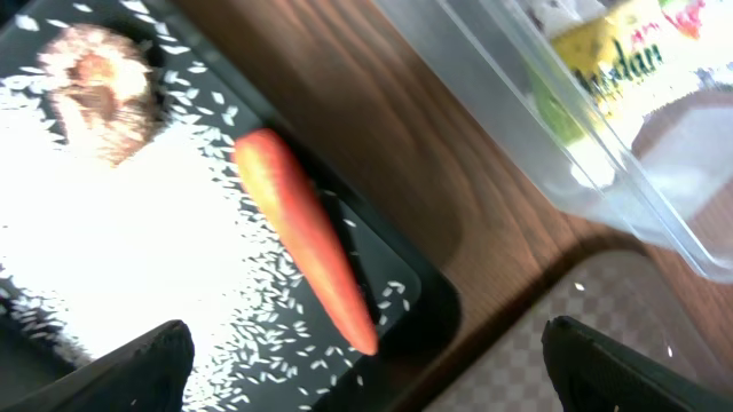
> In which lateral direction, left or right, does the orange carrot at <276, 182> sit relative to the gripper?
left
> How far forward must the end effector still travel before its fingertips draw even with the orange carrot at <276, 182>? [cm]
approx. 9.6 cm
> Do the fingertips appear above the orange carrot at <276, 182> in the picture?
no
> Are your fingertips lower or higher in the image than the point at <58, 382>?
higher
